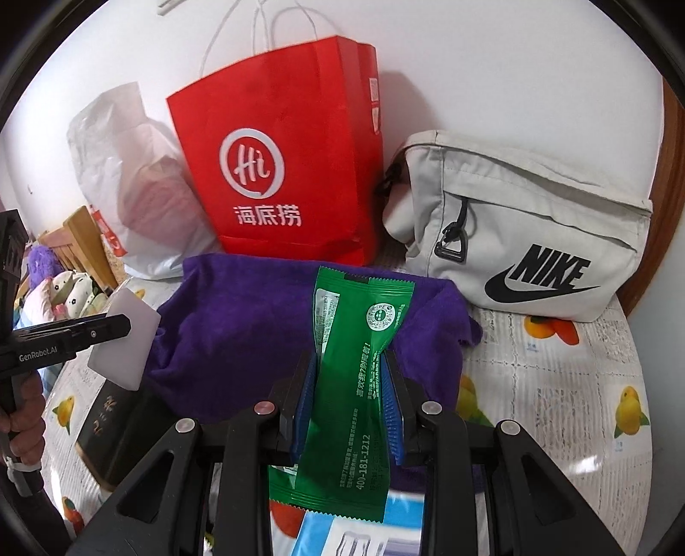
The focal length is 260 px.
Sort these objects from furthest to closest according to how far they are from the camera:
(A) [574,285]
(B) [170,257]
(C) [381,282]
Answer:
(B) [170,257]
(A) [574,285]
(C) [381,282]

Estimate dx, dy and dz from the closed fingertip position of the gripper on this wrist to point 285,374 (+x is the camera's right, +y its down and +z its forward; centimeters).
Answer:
(-6.2, 4.4, 11.3)

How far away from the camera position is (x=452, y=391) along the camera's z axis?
18.4 cm

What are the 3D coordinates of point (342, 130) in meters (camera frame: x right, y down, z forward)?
(-0.005, -0.141, 0.202)

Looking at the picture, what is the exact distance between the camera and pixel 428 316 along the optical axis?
0.810ft

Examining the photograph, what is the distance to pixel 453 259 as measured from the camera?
0.245 metres

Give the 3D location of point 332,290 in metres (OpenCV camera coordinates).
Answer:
(-0.008, 0.000, 0.133)

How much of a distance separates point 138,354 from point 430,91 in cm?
42.2

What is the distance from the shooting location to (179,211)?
0.316 meters

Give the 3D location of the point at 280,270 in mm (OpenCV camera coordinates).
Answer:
(-83, -26, 314)

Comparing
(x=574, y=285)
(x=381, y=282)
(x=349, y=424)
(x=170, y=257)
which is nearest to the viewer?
(x=349, y=424)

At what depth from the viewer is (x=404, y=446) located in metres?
0.063

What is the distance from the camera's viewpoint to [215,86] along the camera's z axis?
0.602ft

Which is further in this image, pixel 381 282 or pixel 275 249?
pixel 275 249

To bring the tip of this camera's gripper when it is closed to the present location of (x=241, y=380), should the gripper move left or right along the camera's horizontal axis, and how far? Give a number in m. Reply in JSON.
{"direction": "left", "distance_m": 0.108}

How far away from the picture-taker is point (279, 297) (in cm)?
31.2

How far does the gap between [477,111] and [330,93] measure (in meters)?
0.199

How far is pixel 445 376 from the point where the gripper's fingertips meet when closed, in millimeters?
107

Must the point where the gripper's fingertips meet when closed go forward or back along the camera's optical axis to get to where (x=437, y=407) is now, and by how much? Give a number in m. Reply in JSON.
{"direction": "back", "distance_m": 0.055}

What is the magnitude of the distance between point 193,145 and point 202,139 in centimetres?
2.1

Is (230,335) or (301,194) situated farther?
(230,335)

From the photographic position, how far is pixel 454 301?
0.798 feet

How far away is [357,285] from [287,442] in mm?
86

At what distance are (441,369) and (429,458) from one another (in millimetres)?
151

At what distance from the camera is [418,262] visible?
279mm

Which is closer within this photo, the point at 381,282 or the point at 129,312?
the point at 381,282

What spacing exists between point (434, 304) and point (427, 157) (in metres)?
0.145
